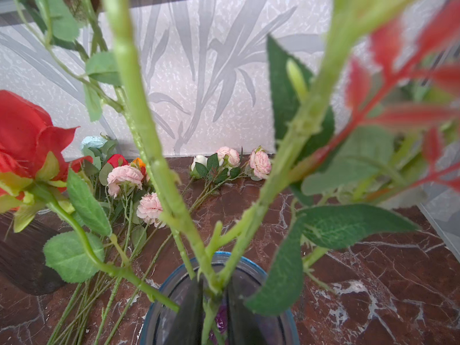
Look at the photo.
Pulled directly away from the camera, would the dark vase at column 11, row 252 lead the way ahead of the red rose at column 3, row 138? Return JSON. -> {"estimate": "yes"}
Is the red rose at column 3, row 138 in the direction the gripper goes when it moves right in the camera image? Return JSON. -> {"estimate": "no"}
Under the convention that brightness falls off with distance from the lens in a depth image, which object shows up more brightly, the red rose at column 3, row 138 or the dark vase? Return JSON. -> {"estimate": "the red rose"}
